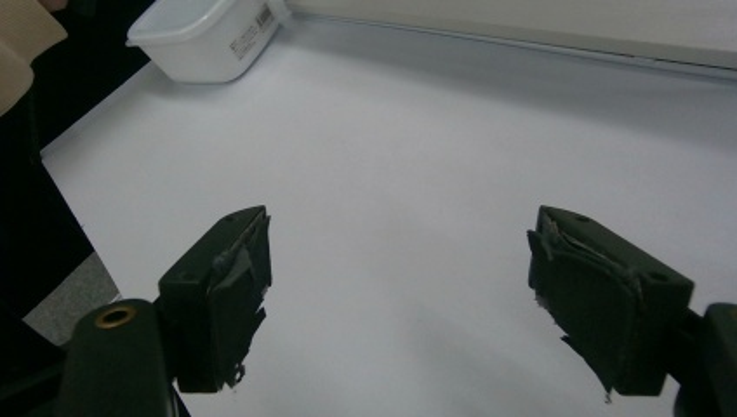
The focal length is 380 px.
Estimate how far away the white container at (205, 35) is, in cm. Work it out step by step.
Physical size ≈ 13.4 cm
Edges: (127, 41), (268, 41)
Size in the image = 268 − 127 = 141 px
Depth = focal length × physical size / size in the image = 380 × 13.4 / 141 = 36.1 cm
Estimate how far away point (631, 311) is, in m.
0.07
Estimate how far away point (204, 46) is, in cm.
33.8
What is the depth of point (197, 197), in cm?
29.3
